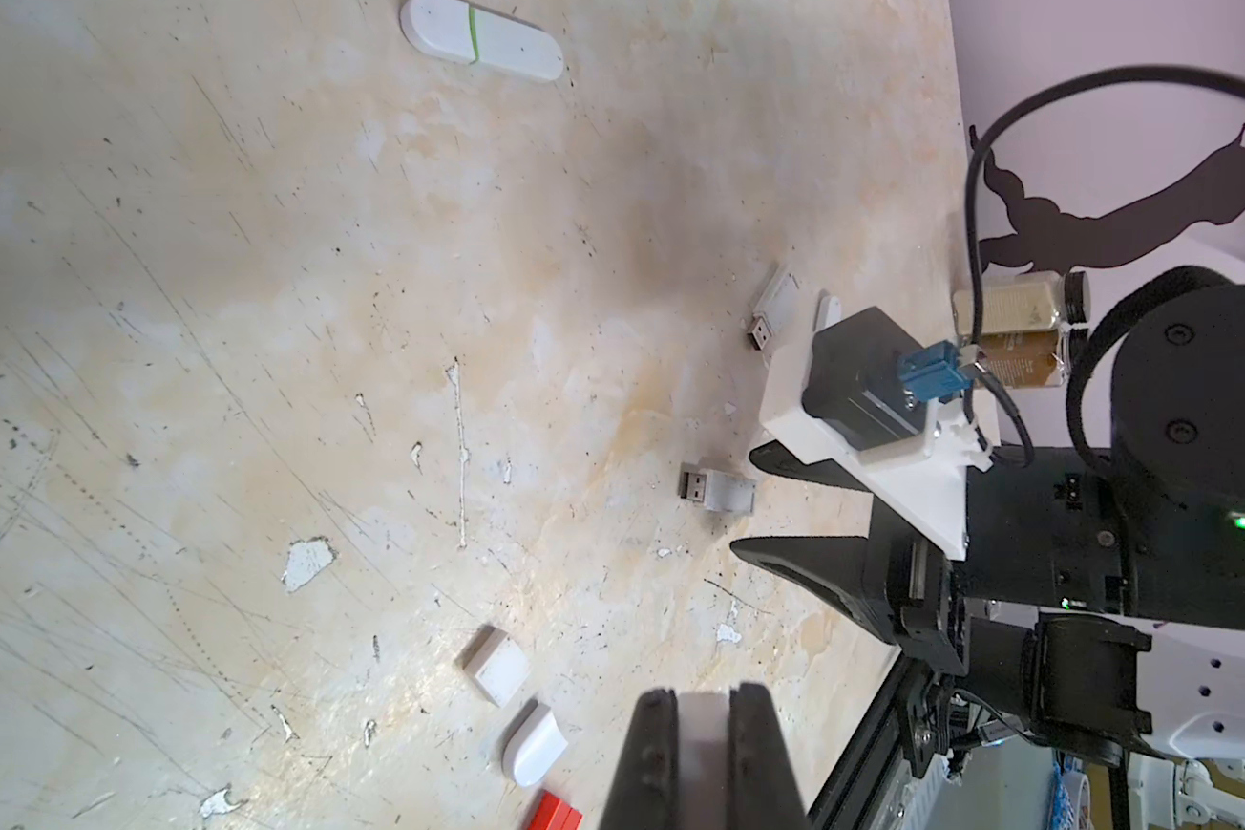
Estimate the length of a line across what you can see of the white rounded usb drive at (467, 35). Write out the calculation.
True size ≈ 6.0 cm
Edge pixels: (400, 13), (563, 67)
Size in pixels = sqrt((563 - 400)^2 + (67 - 13)^2) = 172 px
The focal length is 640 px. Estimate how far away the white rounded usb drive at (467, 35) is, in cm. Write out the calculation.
Depth = focal length * true size / size in pixels = 640 * 6.0 / 172 = 22.3 cm
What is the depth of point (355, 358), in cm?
18.7
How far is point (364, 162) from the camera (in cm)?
19.1
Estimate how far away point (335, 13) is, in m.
0.19
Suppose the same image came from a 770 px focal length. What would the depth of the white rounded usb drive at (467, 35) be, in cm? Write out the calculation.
Depth = focal length * true size / size in pixels = 770 * 6.0 / 172 = 26.9 cm
